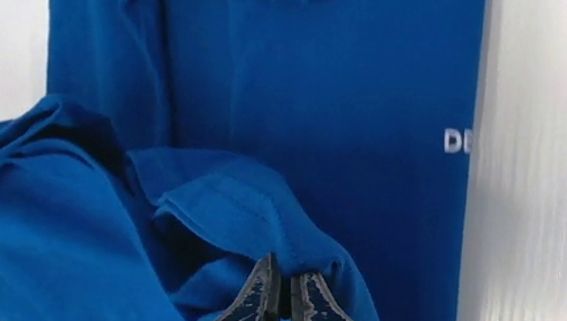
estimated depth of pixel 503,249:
20.6 centimetres
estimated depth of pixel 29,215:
23.3 centimetres
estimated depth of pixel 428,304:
21.4 centimetres
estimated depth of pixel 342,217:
23.3 centimetres
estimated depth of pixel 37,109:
22.0 centimetres
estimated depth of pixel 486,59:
20.9 centimetres
